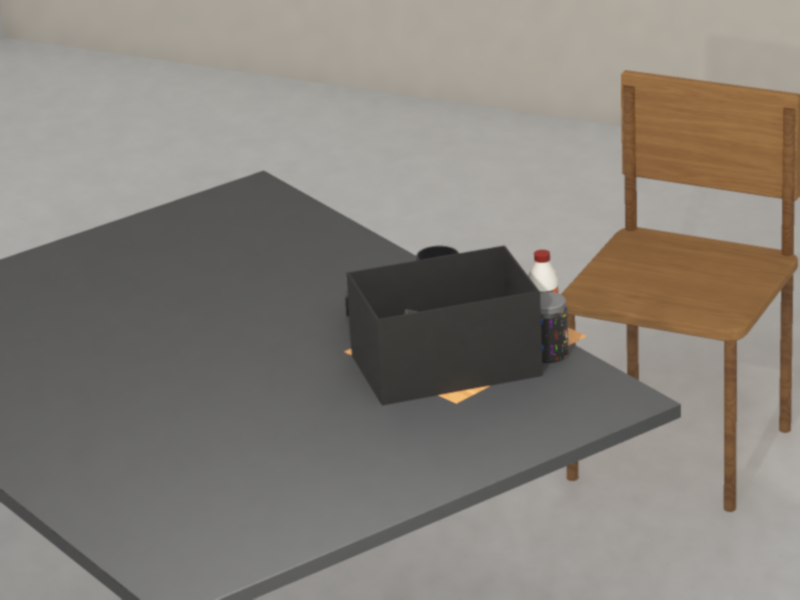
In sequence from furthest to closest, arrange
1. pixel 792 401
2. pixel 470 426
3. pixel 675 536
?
pixel 792 401, pixel 675 536, pixel 470 426

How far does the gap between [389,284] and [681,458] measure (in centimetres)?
166.4

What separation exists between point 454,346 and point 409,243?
269.1 cm

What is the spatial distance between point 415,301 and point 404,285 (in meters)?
0.04

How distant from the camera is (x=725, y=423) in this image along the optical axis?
6.53 metres

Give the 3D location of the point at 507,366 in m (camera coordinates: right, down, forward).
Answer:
(0.192, 0.118, 5.285)

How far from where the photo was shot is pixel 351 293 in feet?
17.49

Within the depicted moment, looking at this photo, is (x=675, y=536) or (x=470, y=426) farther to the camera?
(x=675, y=536)

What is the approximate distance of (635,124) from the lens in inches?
265.87

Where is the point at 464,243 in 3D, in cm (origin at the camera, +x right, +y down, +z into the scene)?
(17.2, -15.0, 790.1)

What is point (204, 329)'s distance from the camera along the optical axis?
5.54 metres

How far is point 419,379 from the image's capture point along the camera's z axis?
5.25 meters

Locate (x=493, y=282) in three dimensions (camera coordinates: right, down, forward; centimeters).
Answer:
(17.1, -3.2, 543.1)

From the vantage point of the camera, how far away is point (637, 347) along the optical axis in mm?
7013

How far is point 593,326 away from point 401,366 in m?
2.27

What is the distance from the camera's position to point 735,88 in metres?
6.61

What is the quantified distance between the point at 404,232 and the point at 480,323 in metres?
2.76

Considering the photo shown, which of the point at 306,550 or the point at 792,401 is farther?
the point at 792,401

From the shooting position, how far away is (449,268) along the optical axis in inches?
212.29

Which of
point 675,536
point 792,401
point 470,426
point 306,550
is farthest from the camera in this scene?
point 792,401

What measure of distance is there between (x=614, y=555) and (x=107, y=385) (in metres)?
1.56

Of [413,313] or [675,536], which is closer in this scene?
[413,313]

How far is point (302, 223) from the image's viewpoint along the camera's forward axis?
5.93m
